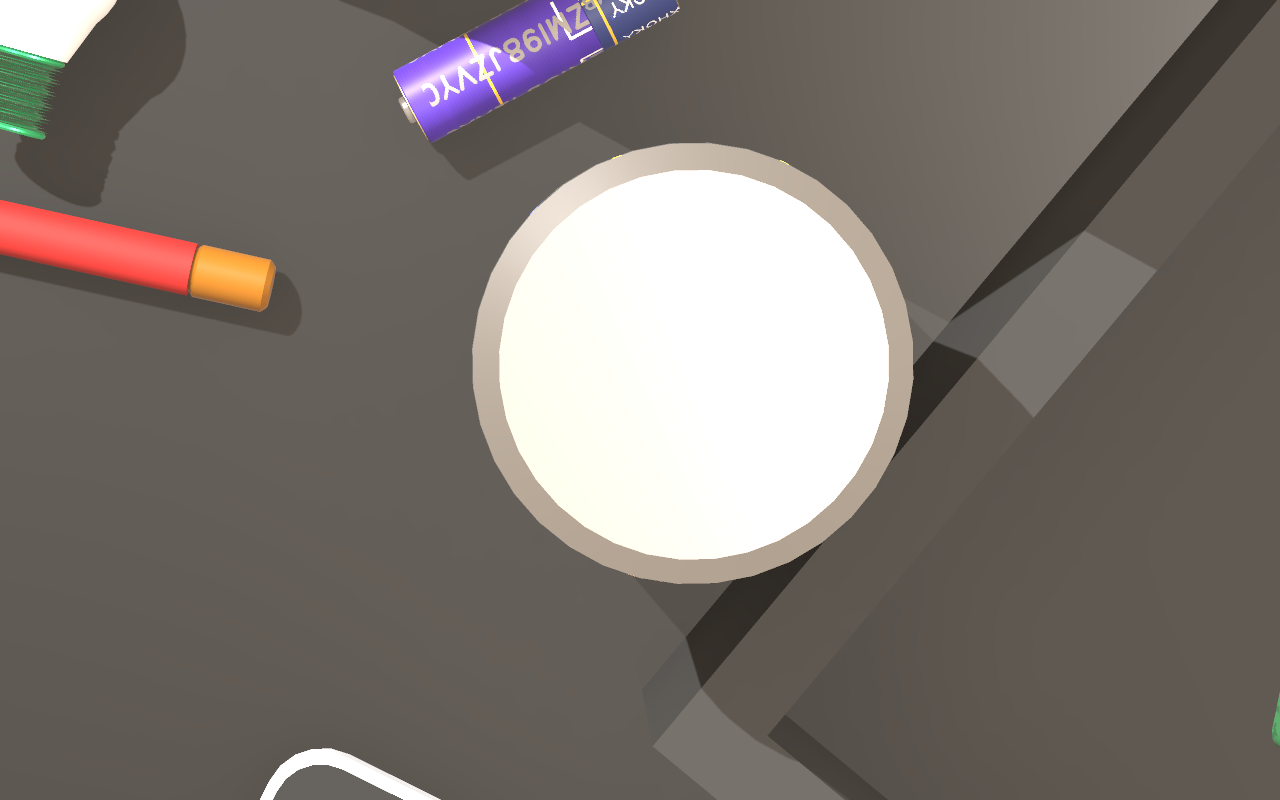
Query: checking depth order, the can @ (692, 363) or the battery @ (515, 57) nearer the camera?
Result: can
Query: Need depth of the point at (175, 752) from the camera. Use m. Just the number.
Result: 0.730
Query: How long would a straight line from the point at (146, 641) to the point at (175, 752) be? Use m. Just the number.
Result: 0.021
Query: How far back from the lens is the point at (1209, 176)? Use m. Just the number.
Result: 0.654
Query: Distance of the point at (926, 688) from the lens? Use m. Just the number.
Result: 0.730
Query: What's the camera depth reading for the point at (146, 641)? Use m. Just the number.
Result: 0.729
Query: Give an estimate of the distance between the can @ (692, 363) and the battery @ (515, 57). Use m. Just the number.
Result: 0.121
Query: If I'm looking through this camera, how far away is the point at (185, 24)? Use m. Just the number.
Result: 0.724
